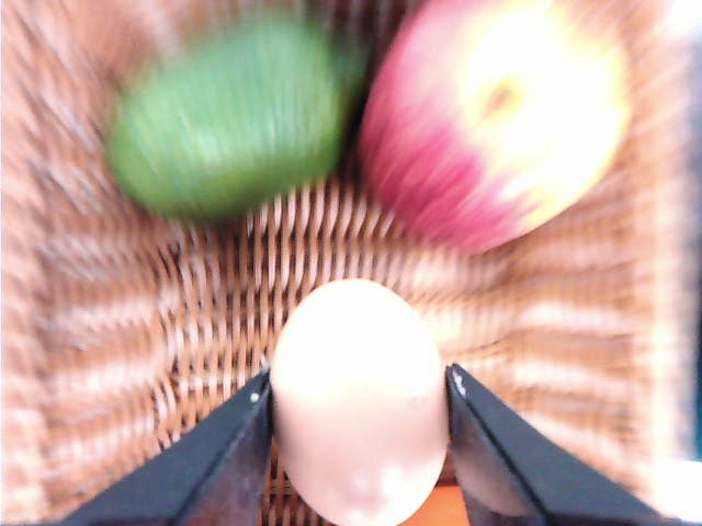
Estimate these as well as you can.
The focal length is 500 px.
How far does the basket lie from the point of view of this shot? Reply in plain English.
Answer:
It's 17.2 cm away.
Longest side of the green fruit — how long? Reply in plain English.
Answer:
I make the green fruit about 8.5 cm.
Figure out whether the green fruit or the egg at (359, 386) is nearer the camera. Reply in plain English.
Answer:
The egg, it seems.
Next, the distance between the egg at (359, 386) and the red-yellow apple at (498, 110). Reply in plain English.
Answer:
7.8 cm or so.
